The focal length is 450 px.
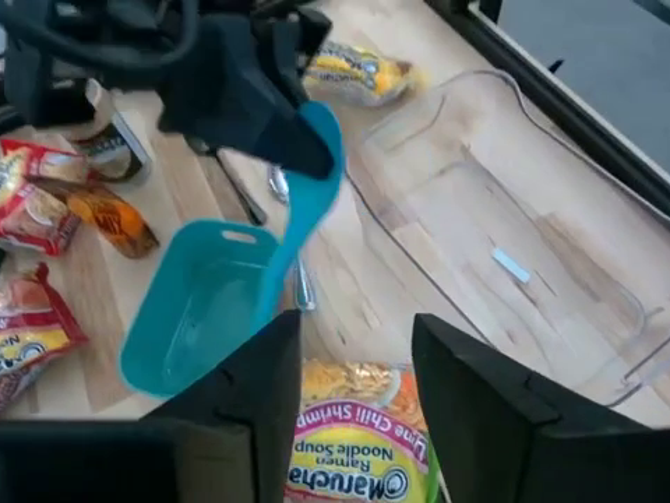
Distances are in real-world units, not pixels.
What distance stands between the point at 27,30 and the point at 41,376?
375mm

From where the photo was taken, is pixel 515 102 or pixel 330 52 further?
pixel 515 102

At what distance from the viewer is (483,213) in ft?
1.47

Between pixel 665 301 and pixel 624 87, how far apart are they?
1.58 m

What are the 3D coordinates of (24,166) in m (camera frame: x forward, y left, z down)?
(0.464, 0.329, -0.090)

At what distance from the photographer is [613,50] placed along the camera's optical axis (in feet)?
5.65

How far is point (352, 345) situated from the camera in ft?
1.31

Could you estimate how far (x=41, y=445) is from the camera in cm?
3.3

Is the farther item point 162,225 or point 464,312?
point 162,225

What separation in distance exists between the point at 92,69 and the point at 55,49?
0.052 feet

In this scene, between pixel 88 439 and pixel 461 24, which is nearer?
pixel 88 439

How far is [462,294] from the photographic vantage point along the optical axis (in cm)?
41.1

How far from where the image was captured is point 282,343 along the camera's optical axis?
84mm

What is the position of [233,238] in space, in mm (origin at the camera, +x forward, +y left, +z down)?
(418, 94, -12)

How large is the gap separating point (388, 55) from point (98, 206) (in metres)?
0.38

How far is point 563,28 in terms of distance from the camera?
70.89 inches

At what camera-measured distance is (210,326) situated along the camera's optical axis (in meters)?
0.41

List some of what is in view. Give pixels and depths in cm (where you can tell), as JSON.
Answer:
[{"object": "flat teal utensil", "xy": [299, 196], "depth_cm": 21.2}, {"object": "shrimp ramen packet", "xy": [358, 440], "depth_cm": 32.2}, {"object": "clear plastic tray", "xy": [540, 239]}]
